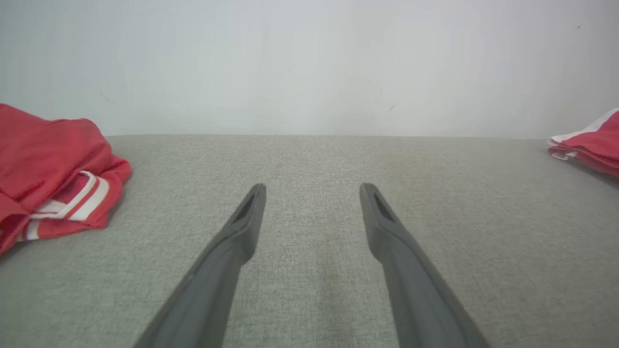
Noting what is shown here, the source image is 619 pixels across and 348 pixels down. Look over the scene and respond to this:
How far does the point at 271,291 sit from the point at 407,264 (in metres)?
0.101

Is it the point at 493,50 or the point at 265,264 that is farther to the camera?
the point at 493,50

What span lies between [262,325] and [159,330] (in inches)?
3.60

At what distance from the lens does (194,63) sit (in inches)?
16.74

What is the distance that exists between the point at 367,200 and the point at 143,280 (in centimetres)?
15.0

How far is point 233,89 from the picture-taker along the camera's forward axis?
1.501 ft

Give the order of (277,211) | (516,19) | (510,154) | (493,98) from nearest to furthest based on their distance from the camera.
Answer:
1. (277,211)
2. (510,154)
3. (516,19)
4. (493,98)

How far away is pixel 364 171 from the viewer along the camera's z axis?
0.258m

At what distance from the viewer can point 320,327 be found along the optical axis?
129 mm

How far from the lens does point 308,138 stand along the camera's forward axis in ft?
1.135

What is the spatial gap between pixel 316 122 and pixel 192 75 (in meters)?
0.260

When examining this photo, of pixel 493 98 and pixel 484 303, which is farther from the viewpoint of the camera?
pixel 493 98

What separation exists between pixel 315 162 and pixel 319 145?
0.057m

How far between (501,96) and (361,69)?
0.339 metres

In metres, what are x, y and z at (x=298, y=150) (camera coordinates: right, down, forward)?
(-0.016, -0.044, 0.301)

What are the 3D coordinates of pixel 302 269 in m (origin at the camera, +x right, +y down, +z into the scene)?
(-0.005, 0.057, 0.156)

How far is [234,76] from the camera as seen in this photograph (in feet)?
1.459

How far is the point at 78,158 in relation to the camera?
0.651ft

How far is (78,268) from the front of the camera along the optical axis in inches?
5.88

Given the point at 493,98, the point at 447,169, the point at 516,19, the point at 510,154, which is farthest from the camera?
the point at 493,98

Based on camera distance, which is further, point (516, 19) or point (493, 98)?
point (493, 98)

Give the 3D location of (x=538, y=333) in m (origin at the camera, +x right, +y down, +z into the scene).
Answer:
(0.137, 0.090, 0.130)

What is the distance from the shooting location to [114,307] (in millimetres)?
132
